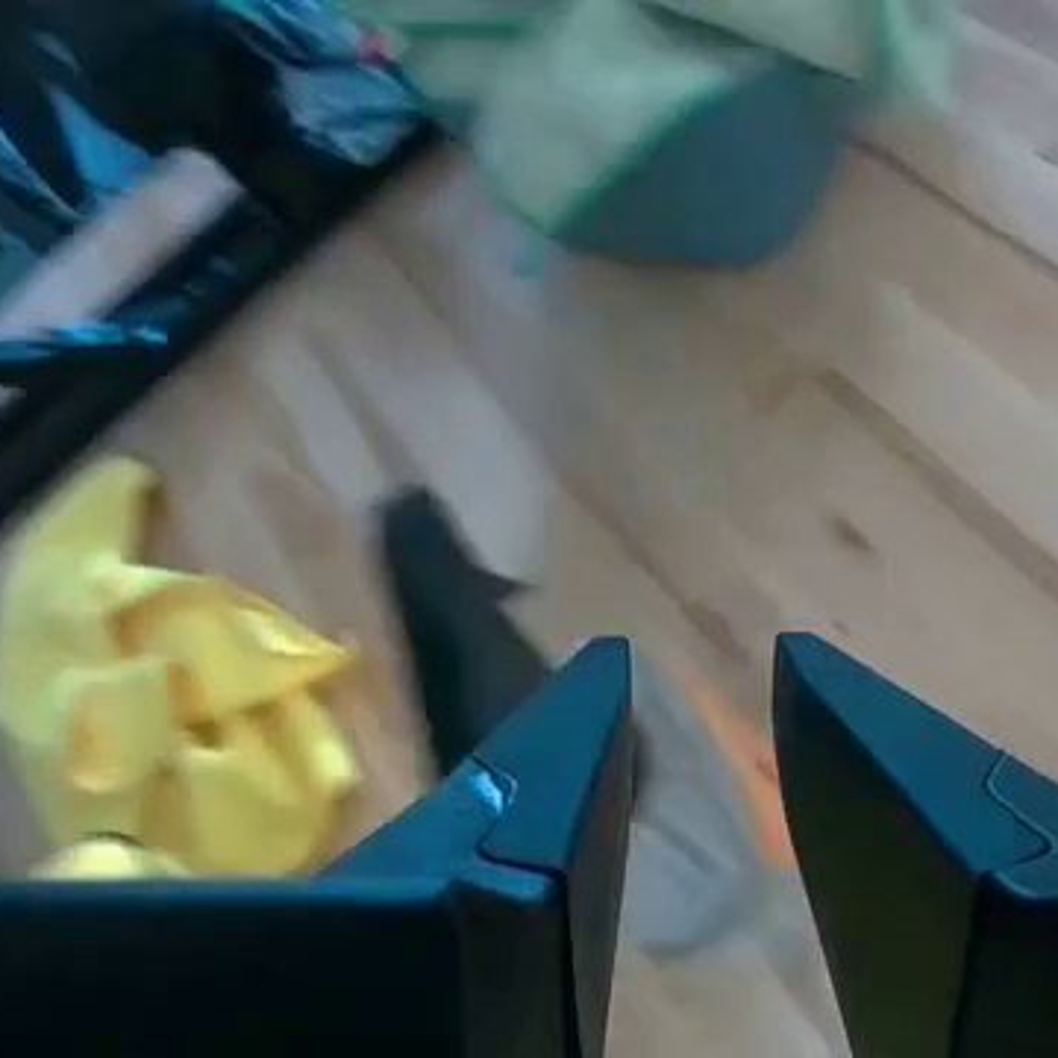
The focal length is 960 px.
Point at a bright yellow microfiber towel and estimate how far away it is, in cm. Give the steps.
Pixel: (183, 750)
Edges: (47, 828), (257, 597)
Size in pixels = √((257 − 47)² + (828 − 597)²) = 312 px
Actual size ≈ 15.5 cm
Distance = focal length × actual size ÷ size in pixels = 960 × 15.5 ÷ 312 = 47.7 cm
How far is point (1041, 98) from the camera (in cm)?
44.0
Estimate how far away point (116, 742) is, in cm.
45.0
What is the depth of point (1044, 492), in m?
0.370
